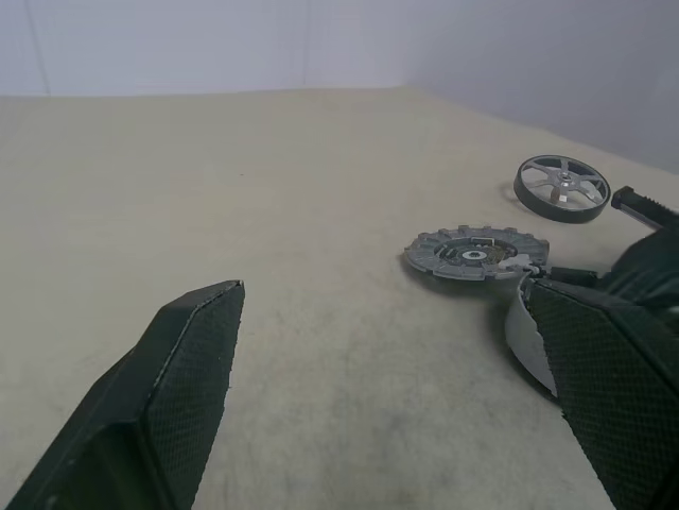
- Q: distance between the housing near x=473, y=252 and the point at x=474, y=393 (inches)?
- 4.2 inches
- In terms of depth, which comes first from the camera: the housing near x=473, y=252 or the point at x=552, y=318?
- The point at x=552, y=318
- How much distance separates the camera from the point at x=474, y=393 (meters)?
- 0.187 meters
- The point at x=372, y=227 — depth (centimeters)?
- 31.5 centimeters
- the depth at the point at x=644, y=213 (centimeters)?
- 23.7 centimeters
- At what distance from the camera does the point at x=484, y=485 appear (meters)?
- 0.151 meters
